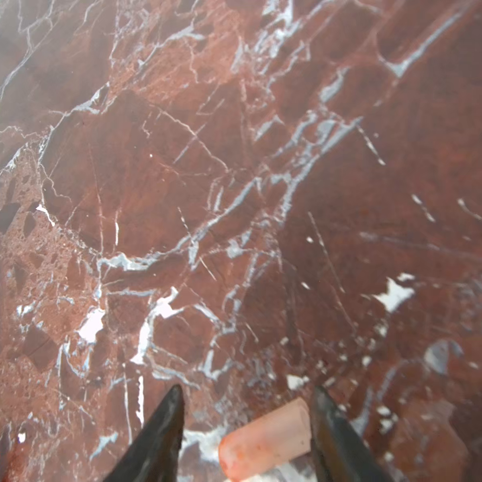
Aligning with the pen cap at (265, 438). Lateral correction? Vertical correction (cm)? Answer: Right by 1.0 centimetres; down by 2.3 centimetres
